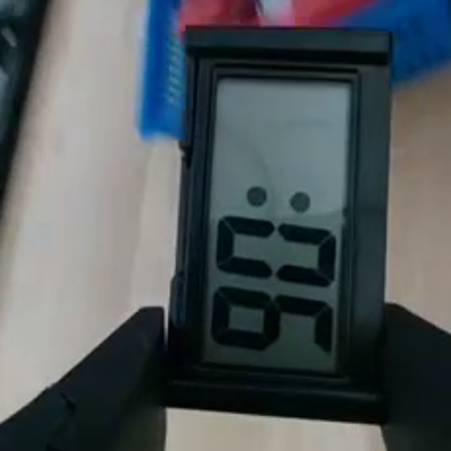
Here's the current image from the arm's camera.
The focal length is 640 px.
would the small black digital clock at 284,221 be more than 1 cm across yes
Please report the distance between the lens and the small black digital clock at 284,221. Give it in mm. 96 mm
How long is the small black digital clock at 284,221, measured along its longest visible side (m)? 0.058 m
